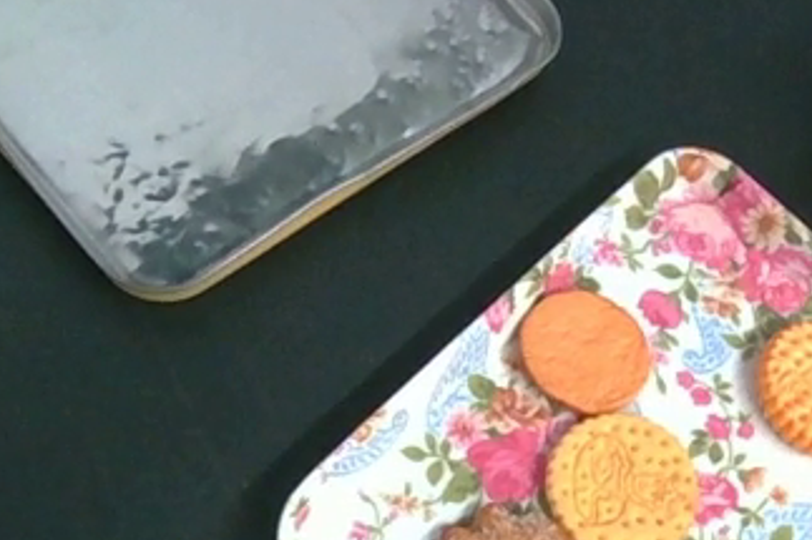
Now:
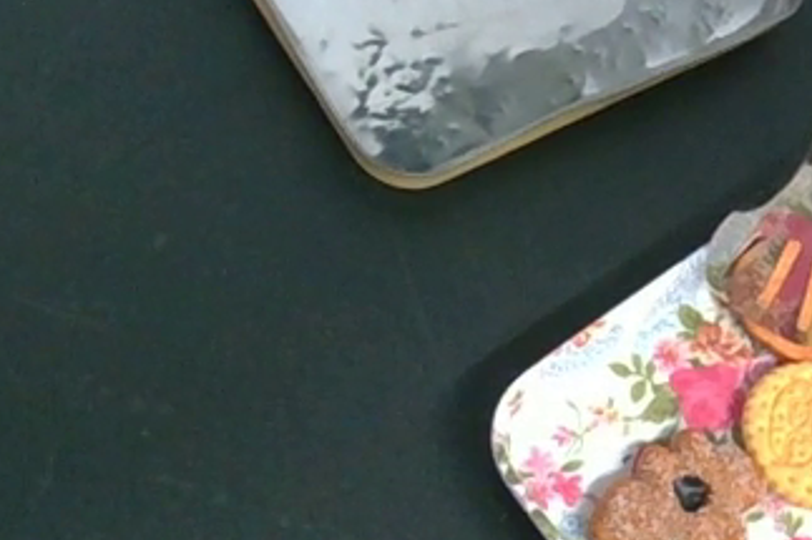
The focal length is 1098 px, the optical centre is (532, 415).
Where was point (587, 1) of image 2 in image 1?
[337, 77]
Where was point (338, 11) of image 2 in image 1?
[72, 128]
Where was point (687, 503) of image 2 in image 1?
out of view
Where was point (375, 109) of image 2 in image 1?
[126, 224]
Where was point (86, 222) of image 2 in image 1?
out of view
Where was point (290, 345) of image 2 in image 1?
[60, 486]
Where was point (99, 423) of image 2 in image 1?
out of view
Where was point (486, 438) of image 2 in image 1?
out of view
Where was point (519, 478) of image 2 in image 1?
out of view
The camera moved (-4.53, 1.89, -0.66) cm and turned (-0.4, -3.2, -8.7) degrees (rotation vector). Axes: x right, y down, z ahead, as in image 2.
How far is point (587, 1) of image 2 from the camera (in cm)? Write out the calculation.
Match in image 1: (337, 77)
Lens distortion: small
With the camera's turn undone = (337, 77) rotated by (0.4, 3.2, 8.7) degrees = (453, 50)
Shift in x = 453 - 587 = -134 px
Pixels from centre = 453 - 532 = -79 px
Depth = (focal length * move right - pixels from centre * move ahead) / shift = (1098 * (-4.53) - (-79) * (-0.66)) / (-134) = (-4973.94 - 52.14) / (-134) = -5026.08 / (-134) = 37.5 cm
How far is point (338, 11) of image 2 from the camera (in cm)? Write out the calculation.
Match in image 1: (72, 128)
Lens distortion: small
With the camera's turn undone = (72, 128) rotated by (0.4, 3.2, 8.7) degrees = (189, 65)
Shift in x = 189 - 338 = -149 px
Pixels from centre = 189 - 532 = -343 px
Depth = (focal length * move right - pixels from centre * move ahead) / shift = (1098 * (-4.53) - (-343) * (-0.66)) / (-149) = (-4973.94 - 226.38) / (-149) = -5200.32 / (-149) = 34.9 cm
